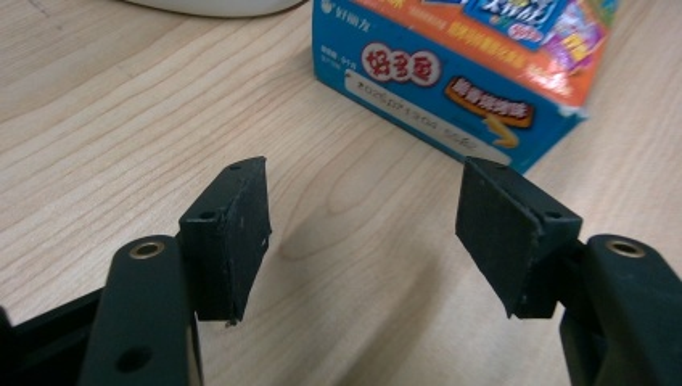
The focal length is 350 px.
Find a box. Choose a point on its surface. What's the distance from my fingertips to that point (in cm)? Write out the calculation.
Where the fingertips would meet: pixel (372, 199), depth ≈ 11.2 cm
Box: pixel (472, 69), depth ≈ 10.2 cm
Forward = object depth − fingertip depth = 10.2 − 11.2 = -1.0 cm
Right of the fingertips ≈ 2.9 cm
Down from the fingertips ≈ -3.8 cm
Distance = √(forward² + right² + down²) = √((-1.0)² + 2.9² + (-3.8)²) = 4.9 cm
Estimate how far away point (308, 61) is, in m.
0.154
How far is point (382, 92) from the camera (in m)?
0.130
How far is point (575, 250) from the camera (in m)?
0.071
